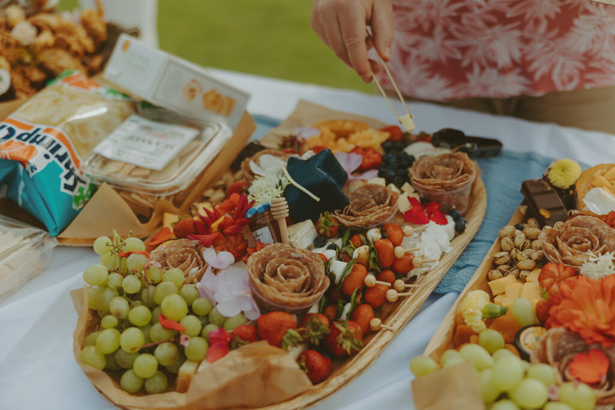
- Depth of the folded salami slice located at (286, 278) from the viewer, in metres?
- 0.666 m.
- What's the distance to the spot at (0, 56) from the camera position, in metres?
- 0.942 m.
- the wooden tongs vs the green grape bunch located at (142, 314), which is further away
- The wooden tongs.
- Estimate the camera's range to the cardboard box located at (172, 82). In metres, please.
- 0.949 m.
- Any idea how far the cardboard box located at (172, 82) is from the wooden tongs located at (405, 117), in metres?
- 0.361 m.
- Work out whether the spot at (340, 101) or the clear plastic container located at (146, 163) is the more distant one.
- The spot at (340, 101).
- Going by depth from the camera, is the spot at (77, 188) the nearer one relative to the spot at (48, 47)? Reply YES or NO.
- YES.
